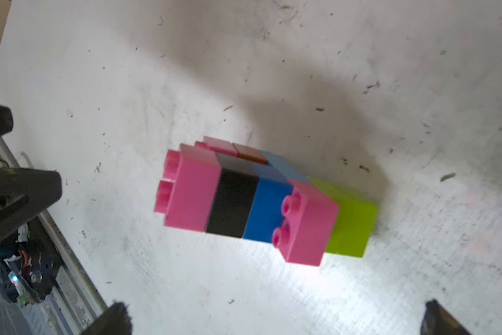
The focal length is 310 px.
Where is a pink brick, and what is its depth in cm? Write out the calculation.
Pixel: (310, 210)
Opposite edges: (284, 218), (330, 233)
Apparent span = sqrt((330 - 284)**2 + (233 - 218)**2) = 48 px
Real span ~ 2.4 cm
Distance = focal length * real span / apparent span = 310 * 2.4 / 48 = 15.5 cm
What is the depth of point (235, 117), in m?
0.253
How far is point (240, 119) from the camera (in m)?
0.250
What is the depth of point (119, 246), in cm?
32.0
